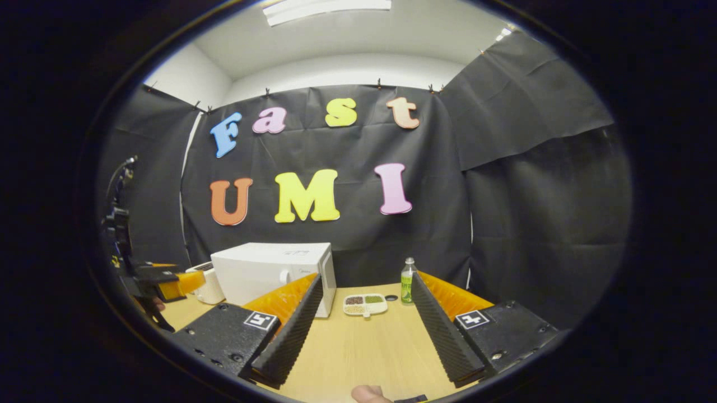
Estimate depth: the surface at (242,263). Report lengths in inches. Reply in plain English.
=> In camera coordinates, the surface at (242,263) has a depth of 19.2 inches.
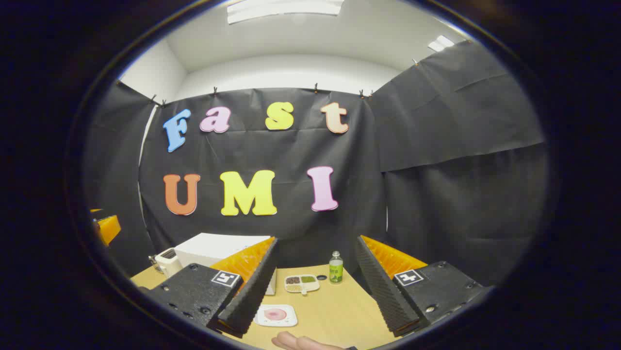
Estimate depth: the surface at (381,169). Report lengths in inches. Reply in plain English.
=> In camera coordinates, the surface at (381,169) has a depth of 42.3 inches.
